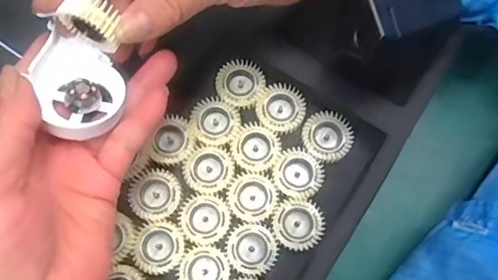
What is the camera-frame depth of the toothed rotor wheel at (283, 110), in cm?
31.0
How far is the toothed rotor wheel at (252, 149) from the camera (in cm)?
29.9
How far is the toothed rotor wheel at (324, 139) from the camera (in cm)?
30.4
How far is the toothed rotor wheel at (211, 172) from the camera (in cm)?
29.6
